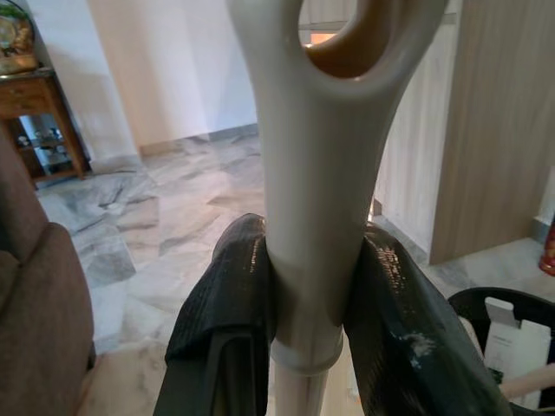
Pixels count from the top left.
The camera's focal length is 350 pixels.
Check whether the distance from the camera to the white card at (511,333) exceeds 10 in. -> Yep
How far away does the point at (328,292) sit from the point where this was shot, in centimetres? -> 7.5 cm
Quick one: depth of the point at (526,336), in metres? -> 0.702 m
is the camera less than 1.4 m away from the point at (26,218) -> Yep
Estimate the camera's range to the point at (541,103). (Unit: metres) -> 1.019 m
